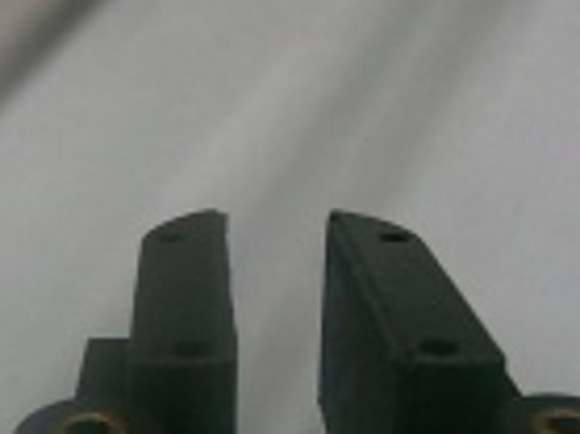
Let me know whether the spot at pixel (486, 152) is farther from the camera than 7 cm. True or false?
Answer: true
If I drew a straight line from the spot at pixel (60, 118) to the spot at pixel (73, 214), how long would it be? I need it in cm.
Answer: The distance is about 2.4 cm.
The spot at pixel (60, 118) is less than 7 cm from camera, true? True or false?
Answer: false
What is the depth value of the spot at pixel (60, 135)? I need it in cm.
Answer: About 16.1 cm from the camera.
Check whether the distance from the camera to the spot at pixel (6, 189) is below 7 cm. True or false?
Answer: false
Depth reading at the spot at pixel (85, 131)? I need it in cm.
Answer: 16.2 cm or so.
